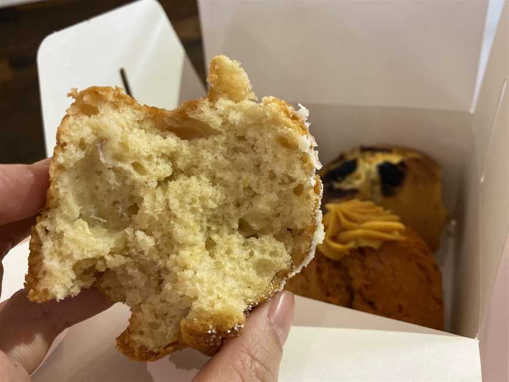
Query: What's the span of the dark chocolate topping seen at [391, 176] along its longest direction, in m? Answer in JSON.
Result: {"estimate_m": 0.020}
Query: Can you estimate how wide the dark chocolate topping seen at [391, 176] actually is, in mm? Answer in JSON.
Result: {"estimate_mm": 14}
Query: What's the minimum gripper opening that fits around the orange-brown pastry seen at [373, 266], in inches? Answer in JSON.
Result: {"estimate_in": 2.5}
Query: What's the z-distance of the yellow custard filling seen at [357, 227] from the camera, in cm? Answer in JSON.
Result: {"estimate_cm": 37.4}
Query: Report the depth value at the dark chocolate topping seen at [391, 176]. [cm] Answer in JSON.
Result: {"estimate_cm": 40.9}
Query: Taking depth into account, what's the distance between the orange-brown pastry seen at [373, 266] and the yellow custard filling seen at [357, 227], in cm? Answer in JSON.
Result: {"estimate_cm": 2.1}
